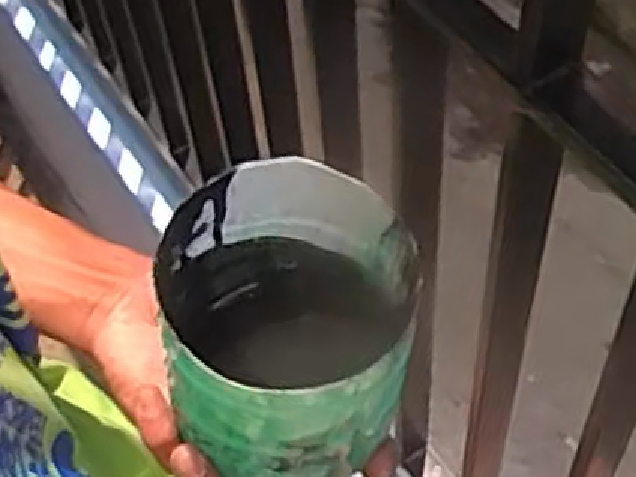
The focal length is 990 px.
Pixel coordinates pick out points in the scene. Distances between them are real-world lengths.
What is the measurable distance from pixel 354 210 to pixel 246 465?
4.39 inches

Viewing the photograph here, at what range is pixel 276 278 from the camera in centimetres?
44.5

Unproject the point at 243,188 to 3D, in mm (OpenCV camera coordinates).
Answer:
(-29, -19, 396)

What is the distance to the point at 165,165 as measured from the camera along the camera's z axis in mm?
1392

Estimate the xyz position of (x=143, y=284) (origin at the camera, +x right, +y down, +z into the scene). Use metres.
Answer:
(-0.086, 0.023, 0.489)

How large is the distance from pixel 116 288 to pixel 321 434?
0.161 meters

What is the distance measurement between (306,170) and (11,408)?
0.153 meters

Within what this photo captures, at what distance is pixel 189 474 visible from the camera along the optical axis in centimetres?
40.4

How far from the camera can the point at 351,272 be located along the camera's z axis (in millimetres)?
440

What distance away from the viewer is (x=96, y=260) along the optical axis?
49.7 cm

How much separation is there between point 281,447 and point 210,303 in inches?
3.56

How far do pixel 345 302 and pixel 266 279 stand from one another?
0.037 metres

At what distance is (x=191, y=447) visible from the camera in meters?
0.405

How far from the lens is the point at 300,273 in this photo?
1.458ft

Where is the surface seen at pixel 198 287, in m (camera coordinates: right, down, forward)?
(-0.053, 0.022, 0.444)

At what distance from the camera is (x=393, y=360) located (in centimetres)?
36.1

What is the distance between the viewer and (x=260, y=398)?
0.345 m

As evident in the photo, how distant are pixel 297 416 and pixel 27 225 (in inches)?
8.26
